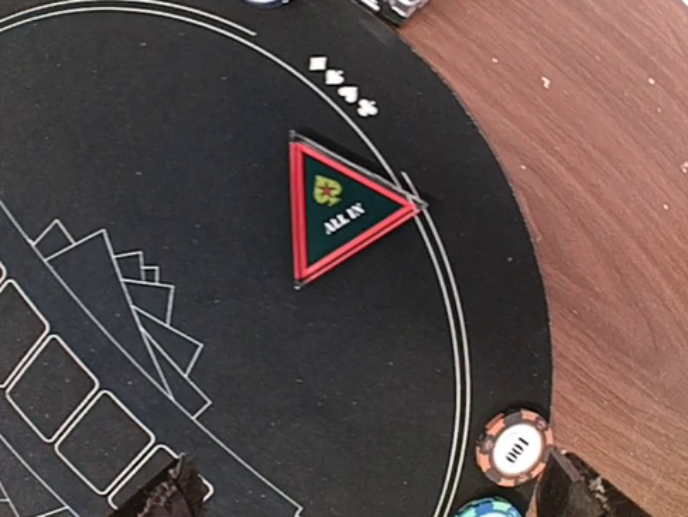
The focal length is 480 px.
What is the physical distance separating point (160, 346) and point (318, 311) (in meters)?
0.073

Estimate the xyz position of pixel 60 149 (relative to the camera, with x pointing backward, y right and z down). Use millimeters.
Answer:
(-200, -138, -51)

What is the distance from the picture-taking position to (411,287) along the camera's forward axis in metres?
0.217

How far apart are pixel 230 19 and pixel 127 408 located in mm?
192

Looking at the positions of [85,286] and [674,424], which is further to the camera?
[674,424]

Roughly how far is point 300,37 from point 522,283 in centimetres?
16.3

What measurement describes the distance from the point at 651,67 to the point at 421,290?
21.5 centimetres

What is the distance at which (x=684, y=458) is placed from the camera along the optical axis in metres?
0.235

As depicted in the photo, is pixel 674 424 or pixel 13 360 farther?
pixel 674 424

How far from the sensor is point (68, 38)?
20.2 cm

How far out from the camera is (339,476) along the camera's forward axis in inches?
8.17

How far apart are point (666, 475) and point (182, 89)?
35.3cm

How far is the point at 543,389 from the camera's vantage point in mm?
222

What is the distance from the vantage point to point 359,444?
0.210m

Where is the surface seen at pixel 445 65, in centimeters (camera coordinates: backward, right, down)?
(-22.8, 5.2, -9.9)

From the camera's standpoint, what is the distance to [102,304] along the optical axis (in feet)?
0.654

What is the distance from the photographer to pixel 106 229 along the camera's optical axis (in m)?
0.201

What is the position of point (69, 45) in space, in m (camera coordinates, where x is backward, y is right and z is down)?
(-0.202, -0.143, -0.106)

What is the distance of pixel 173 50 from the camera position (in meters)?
0.209

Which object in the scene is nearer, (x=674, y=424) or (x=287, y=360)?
(x=287, y=360)

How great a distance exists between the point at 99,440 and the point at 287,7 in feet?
0.750
